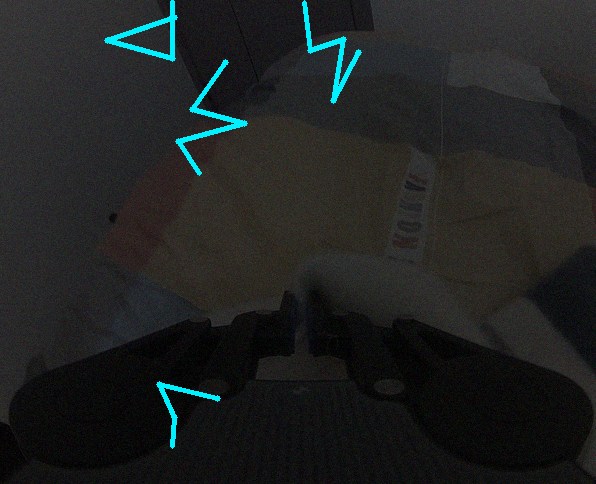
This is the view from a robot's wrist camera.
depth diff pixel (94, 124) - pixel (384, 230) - 66 cm
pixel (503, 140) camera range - 28 cm
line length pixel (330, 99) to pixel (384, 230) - 22 cm
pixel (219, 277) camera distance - 25 cm
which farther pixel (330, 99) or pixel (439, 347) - Pixel (330, 99)
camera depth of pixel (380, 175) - 29 cm
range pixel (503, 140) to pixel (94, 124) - 126 cm
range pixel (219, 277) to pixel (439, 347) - 20 cm
